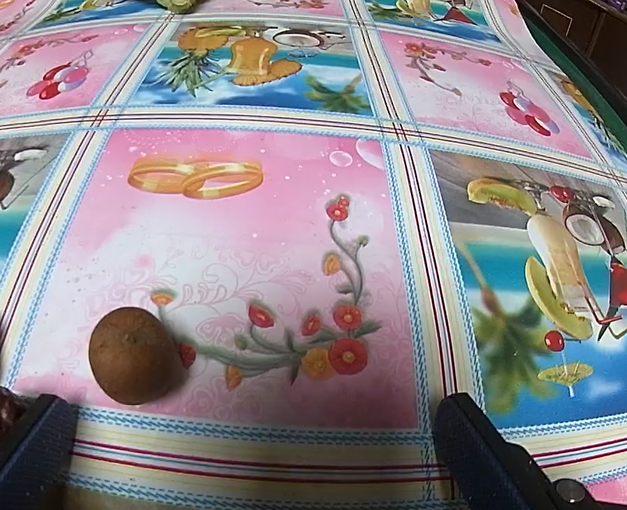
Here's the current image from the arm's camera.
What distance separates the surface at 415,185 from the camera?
It's about 17.3 centimeters away.

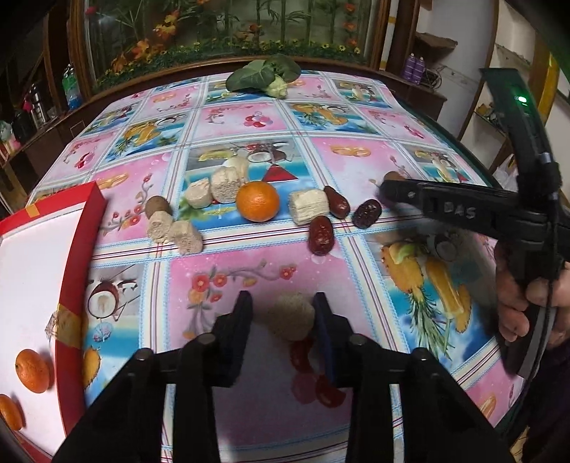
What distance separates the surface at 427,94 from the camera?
It's about 97.0 centimeters away.

